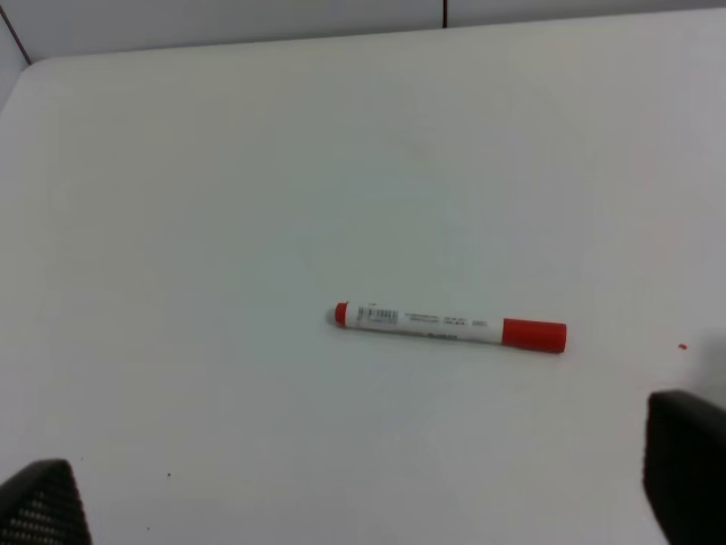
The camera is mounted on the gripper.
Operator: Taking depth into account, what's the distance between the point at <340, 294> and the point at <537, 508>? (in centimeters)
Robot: 17.6
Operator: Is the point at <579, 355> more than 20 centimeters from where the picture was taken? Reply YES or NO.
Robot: YES
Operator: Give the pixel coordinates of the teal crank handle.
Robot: not in view
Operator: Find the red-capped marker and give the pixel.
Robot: <449, 325>
